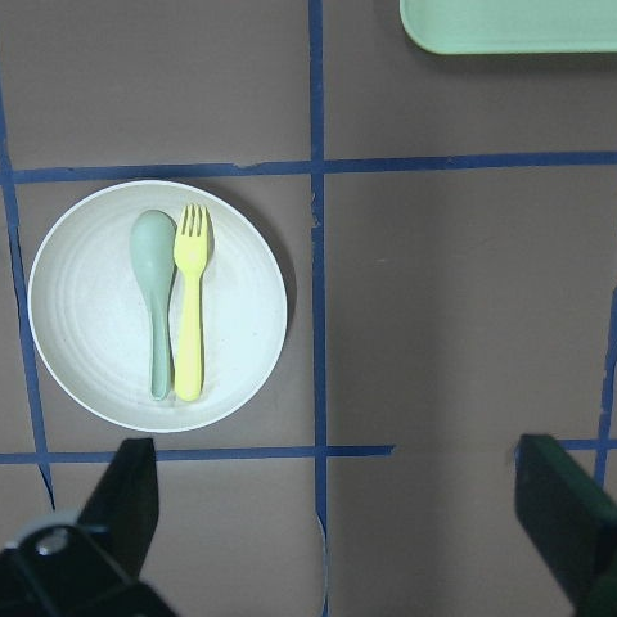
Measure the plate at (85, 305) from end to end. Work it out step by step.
Actual size: about 19.7 cm
Endpoints: (28, 306), (286, 306)
Size in pixels = 286 - 28 = 258 px
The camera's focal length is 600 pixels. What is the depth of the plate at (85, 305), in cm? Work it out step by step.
Distance from the camera = focal length * actual size / size in pixels = 600 * 19.7 / 258 = 45.8 cm
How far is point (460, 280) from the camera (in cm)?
47.9
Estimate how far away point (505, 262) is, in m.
0.475
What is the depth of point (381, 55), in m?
0.441
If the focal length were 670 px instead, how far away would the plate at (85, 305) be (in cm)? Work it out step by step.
Distance from the camera = focal length * actual size / size in pixels = 670 * 19.7 / 258 = 51.2 cm
